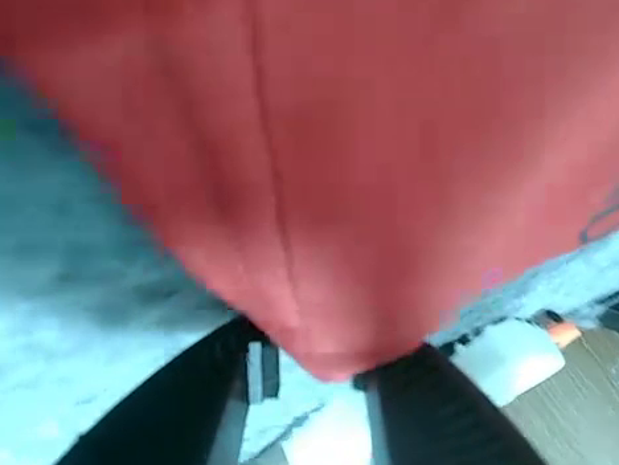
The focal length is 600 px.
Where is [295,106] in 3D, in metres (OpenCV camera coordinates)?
(-0.002, -0.015, 0.069)

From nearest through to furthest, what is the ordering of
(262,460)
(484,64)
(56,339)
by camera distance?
(484,64)
(56,339)
(262,460)

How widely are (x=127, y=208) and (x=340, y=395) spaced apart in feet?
0.45

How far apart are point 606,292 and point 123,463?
7.87 inches

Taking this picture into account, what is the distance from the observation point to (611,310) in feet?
0.81

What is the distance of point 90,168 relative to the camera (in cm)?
6.7

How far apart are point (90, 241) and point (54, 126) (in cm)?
2.2

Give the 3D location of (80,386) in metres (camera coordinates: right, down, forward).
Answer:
(-0.044, 0.029, 0.115)

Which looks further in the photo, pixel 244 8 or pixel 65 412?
pixel 65 412

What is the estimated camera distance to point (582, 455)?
381 mm

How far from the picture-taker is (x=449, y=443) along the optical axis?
91mm

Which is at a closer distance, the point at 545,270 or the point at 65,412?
the point at 65,412

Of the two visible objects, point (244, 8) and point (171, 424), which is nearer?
point (244, 8)

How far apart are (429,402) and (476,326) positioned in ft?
0.30

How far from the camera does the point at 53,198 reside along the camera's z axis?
69mm

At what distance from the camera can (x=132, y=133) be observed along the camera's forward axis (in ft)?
0.21

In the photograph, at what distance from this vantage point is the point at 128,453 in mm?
88

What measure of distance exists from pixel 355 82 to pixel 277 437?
0.17m

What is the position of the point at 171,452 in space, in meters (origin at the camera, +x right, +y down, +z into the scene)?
(-0.020, 0.032, 0.089)

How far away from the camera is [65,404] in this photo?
12.0cm

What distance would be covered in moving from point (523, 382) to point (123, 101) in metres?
0.18

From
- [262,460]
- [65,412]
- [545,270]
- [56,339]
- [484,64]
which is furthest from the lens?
[262,460]

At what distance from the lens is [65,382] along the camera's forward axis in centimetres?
11.1
